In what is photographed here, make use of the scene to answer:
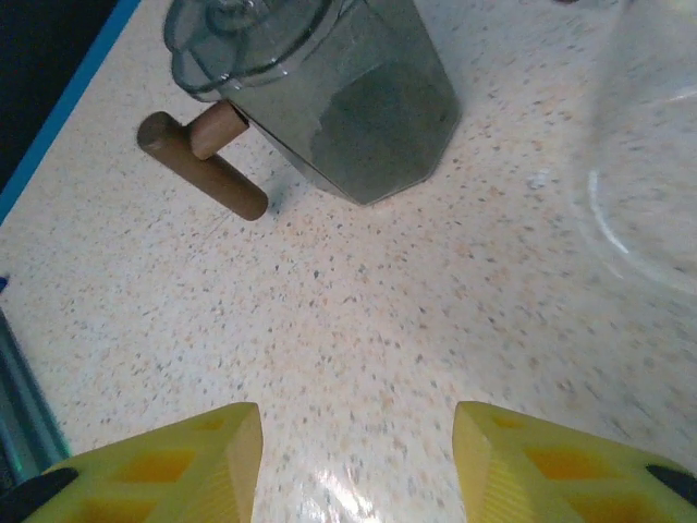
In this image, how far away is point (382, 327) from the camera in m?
0.203

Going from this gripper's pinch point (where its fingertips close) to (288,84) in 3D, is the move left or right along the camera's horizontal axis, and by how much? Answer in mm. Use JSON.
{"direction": "left", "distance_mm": 23}

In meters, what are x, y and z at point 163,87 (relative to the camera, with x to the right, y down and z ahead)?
(-0.161, -0.154, 0.365)

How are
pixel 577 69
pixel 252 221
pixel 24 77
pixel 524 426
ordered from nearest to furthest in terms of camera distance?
pixel 524 426 < pixel 577 69 < pixel 252 221 < pixel 24 77

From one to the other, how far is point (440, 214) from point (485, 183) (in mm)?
25

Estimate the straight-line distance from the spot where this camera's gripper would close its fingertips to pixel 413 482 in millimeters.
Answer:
102

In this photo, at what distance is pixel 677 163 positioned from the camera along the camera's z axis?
0.164 m

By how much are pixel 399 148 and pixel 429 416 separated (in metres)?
0.118

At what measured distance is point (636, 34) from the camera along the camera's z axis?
0.186 metres

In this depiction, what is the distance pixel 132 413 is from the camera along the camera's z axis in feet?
0.871

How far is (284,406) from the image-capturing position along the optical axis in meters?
0.215

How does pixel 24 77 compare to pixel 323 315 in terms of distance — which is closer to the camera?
pixel 323 315

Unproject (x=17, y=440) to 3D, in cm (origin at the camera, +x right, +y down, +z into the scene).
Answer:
(-23.6, 12.4, 30.0)

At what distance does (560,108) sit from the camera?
0.632 feet

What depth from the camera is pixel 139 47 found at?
40.9 centimetres

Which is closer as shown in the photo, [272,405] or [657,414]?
[657,414]

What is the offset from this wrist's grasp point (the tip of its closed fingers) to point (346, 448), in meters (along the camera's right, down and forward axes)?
(-0.003, 0.048, 0.100)

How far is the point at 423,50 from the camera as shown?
173mm

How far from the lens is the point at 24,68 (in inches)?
18.06

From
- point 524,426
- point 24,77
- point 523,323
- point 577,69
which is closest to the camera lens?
point 524,426

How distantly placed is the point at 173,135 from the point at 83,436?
0.736 feet

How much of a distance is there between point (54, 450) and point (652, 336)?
356mm

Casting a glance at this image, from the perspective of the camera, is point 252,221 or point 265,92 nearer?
point 265,92

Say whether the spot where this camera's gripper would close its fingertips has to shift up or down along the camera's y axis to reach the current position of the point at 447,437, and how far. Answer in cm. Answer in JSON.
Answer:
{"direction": "down", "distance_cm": 3.6}

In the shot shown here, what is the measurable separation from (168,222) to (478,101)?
22.2 centimetres

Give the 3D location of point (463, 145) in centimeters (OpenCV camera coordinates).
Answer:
(5.6, -6.0, 21.1)
